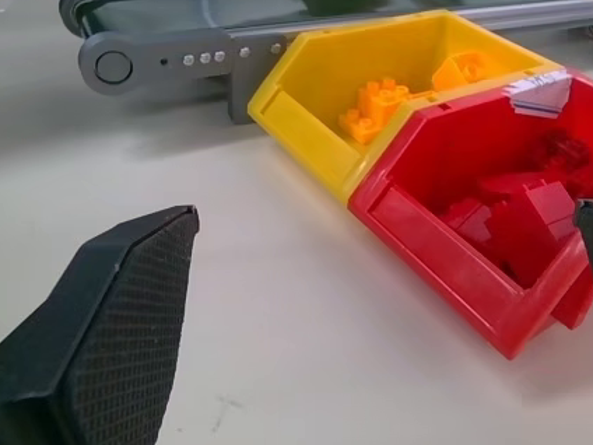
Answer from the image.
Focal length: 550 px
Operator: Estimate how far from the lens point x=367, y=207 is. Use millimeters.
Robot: Somewhere near 294mm.
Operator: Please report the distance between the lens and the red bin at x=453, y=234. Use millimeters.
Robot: Roughly 261mm from the viewpoint.
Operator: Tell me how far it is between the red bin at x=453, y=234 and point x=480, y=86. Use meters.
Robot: I'd say 0.108m.
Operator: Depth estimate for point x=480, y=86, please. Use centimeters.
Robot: Maybe 31.6cm.
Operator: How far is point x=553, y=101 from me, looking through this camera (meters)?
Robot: Around 0.339m.
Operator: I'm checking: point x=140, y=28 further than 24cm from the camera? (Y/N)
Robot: Y
